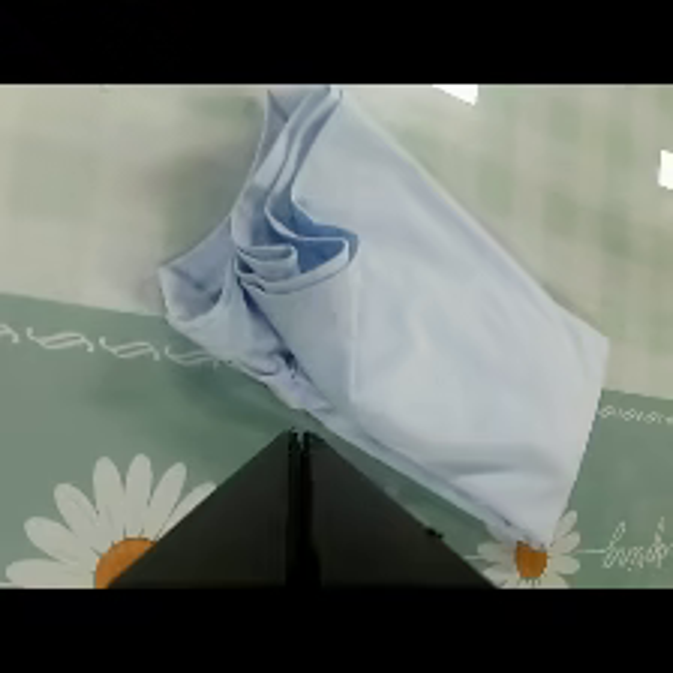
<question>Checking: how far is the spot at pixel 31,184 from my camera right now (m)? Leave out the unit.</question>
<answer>0.343</answer>
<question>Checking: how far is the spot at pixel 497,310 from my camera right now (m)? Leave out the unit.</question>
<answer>0.499</answer>
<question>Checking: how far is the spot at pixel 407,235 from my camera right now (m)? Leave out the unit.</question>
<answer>0.465</answer>
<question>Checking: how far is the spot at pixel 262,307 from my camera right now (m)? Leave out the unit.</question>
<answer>0.398</answer>
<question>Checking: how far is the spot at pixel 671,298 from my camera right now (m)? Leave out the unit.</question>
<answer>0.657</answer>
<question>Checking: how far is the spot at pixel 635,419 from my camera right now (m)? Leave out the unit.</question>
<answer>0.613</answer>
